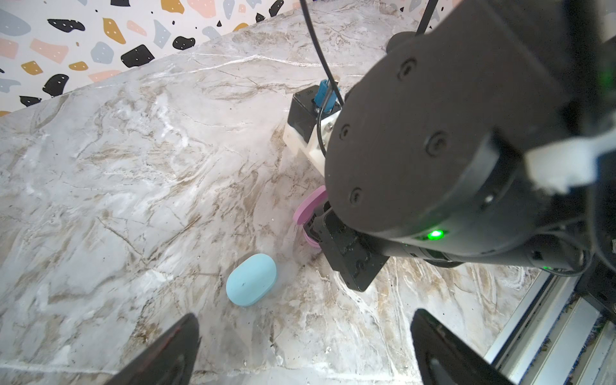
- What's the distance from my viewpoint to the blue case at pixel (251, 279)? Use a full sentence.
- Along the camera's viewing axis, the blue case at pixel (251, 279) is 23.8 cm out.
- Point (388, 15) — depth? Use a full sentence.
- Looking through the camera, point (388, 15) is about 56.1 cm away.
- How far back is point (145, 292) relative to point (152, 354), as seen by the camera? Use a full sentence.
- Measured from the camera, point (145, 292) sits behind point (152, 354) by 18.3 cm.
